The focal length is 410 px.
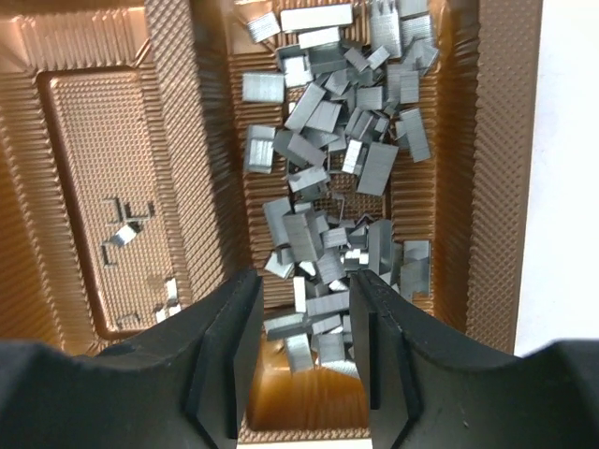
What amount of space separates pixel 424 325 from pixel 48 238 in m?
0.20

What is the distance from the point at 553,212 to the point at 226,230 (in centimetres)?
15.9

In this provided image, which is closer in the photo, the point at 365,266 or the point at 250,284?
the point at 250,284

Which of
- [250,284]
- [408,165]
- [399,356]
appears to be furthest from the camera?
[408,165]

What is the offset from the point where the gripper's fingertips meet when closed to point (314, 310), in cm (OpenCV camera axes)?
(0.5, 2.5, 5.4)

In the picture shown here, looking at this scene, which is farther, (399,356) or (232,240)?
(232,240)

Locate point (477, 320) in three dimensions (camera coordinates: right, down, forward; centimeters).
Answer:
(7.5, 4.1, 16.8)

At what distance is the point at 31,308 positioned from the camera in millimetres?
202

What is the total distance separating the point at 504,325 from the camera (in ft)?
0.55

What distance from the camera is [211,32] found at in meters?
0.17

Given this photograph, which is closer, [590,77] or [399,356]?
[399,356]

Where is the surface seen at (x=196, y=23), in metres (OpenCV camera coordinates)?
(-0.038, -0.074, 0.150)

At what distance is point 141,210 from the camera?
8.13 inches

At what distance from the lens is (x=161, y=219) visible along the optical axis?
0.21 meters

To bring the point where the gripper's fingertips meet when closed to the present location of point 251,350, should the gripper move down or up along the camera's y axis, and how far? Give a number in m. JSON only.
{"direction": "down", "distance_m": 0.021}

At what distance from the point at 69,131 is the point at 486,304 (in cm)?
20.6

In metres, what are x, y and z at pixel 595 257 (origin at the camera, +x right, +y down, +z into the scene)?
(0.152, 0.017, 0.201)

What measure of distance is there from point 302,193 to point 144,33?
0.332 feet

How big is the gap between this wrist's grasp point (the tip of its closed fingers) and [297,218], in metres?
0.05

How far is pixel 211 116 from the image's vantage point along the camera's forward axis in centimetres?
16.2

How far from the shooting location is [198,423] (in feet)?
0.23

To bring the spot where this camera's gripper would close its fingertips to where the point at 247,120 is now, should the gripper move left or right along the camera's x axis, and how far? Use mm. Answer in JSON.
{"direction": "left", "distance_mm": 27}

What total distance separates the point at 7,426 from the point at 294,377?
0.19 metres

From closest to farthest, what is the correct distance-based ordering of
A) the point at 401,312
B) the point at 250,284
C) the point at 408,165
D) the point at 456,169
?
1. the point at 401,312
2. the point at 250,284
3. the point at 456,169
4. the point at 408,165

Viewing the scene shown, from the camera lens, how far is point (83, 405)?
4.1 cm

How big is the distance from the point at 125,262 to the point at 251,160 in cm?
8.7

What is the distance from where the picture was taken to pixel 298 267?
0.21 metres
